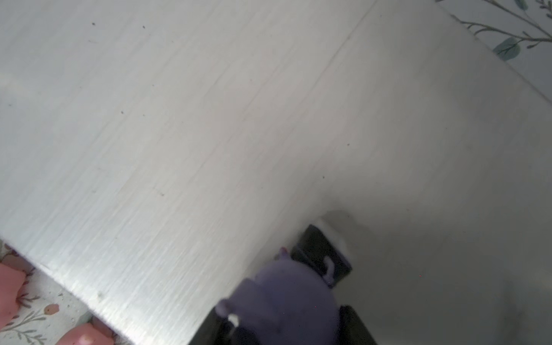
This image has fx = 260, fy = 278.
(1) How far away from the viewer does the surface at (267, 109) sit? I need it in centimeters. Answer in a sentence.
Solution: The surface at (267, 109) lies at roughly 11.5 centimetres from the camera.
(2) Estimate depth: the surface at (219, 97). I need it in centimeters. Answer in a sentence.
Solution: Seen from the camera, the surface at (219, 97) lies at a depth of 11.4 centimetres.
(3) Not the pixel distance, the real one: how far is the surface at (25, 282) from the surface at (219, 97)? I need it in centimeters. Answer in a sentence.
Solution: Measured point to point, the surface at (25, 282) and the surface at (219, 97) are 17.9 centimetres apart.
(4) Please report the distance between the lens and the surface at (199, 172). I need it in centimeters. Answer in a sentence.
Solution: In camera coordinates, the surface at (199, 172) has a depth of 11.3 centimetres.
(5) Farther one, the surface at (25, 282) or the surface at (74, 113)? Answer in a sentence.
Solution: Between the surface at (74, 113) and the surface at (25, 282), the one that lies farther from the camera is the surface at (25, 282).
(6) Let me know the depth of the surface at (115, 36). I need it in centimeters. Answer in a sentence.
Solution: Seen from the camera, the surface at (115, 36) lies at a depth of 11.4 centimetres.
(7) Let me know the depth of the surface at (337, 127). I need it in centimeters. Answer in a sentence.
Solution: Relative to the camera, the surface at (337, 127) sits at a depth of 11.5 centimetres.
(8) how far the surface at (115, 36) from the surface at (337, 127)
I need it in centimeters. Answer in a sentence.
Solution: The direct distance between the surface at (115, 36) and the surface at (337, 127) works out to 10.4 centimetres.
